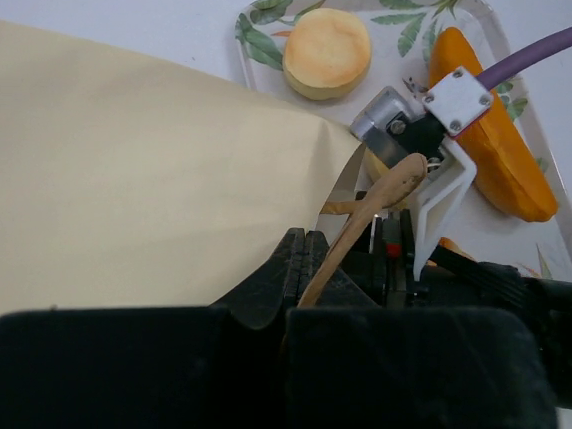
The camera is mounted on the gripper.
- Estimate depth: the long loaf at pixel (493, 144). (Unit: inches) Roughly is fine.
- 14in
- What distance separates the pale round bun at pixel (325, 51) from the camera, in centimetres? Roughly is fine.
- 34cm
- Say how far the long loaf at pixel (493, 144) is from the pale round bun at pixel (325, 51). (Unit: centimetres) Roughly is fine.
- 17cm
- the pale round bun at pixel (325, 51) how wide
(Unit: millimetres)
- 75mm
